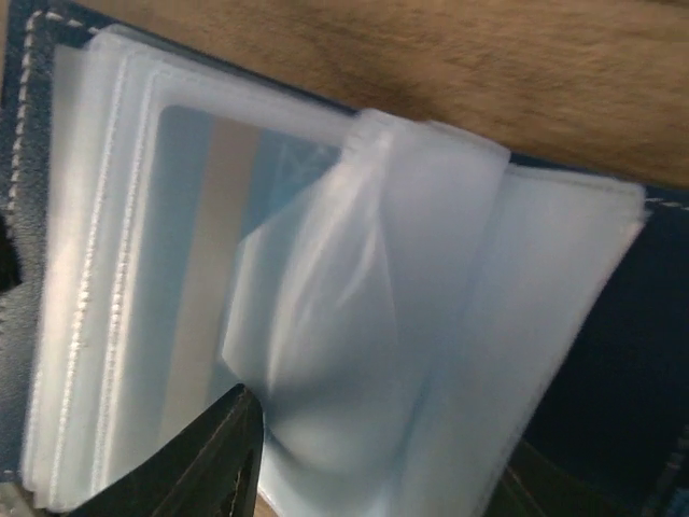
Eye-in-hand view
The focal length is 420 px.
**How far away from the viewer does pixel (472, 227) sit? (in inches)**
Depth: 3.7 inches.

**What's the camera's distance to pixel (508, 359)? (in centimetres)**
It's 9.2 centimetres away.

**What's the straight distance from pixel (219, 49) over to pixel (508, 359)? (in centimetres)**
roughly 13.1 centimetres

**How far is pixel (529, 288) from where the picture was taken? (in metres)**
Depth: 0.090 metres.

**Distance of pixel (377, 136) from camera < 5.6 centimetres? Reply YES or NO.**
NO

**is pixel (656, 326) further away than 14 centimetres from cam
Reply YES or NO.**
NO

